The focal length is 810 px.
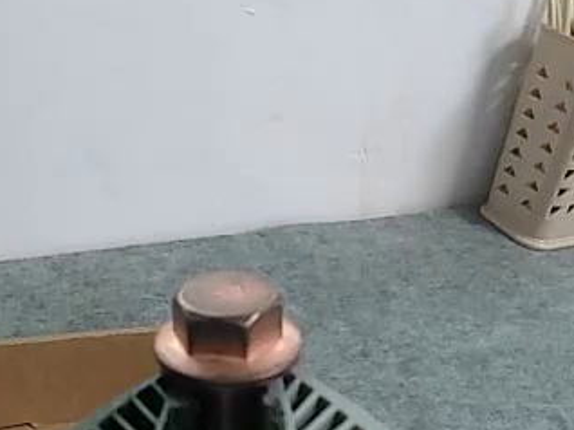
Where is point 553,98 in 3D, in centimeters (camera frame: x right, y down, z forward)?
(19.2, -8.4, 61.0)

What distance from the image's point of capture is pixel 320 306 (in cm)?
51.3

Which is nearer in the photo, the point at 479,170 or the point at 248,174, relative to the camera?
the point at 248,174

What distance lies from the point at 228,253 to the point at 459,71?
0.22m

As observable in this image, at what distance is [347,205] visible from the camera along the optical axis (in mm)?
619

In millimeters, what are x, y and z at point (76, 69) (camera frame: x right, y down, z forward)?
(-118, -81, 457)

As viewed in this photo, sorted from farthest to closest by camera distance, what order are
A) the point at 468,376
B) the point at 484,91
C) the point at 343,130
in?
the point at 484,91 > the point at 343,130 > the point at 468,376

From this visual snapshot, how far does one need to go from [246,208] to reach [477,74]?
20.2cm

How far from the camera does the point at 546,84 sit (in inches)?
24.14

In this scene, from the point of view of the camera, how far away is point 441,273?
1.904 feet

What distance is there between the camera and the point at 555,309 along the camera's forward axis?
22.43 inches

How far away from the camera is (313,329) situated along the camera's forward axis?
49.0 centimetres

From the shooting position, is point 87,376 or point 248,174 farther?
point 248,174

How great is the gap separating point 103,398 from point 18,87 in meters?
0.18

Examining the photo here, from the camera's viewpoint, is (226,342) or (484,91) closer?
(226,342)

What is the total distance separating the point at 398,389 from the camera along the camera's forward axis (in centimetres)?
45.7

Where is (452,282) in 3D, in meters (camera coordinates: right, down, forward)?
(0.115, 0.047, 0.573)

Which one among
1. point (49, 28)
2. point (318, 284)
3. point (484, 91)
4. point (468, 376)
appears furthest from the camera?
point (484, 91)

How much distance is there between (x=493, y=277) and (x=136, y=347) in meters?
0.31

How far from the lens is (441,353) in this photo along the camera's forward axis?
0.50 metres

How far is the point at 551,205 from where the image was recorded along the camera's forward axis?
62.3 centimetres

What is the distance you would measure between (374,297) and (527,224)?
0.17 m

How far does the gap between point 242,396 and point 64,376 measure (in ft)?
0.88
